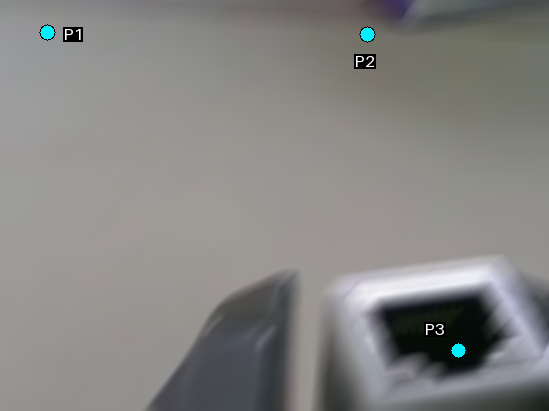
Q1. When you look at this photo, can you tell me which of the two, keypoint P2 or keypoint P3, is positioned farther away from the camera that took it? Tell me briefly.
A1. It's keypoint P2.

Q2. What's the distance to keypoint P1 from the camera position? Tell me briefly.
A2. It's roughly 200 millimeters from the lens.

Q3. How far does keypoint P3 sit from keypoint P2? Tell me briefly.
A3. I'd say 145 millimeters.

